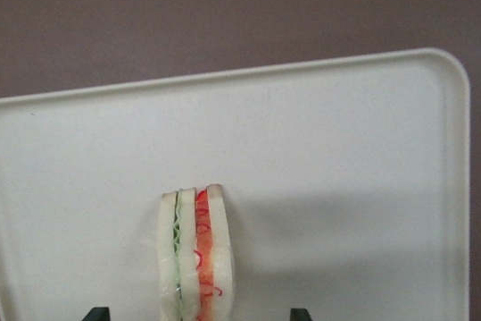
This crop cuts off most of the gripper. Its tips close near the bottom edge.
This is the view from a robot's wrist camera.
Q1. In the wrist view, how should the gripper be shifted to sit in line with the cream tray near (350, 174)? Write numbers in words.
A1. eleven centimetres to the right / six centimetres up

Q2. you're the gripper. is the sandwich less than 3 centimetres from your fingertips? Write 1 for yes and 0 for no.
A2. 0

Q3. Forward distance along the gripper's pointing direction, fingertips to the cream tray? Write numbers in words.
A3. twelve centimetres

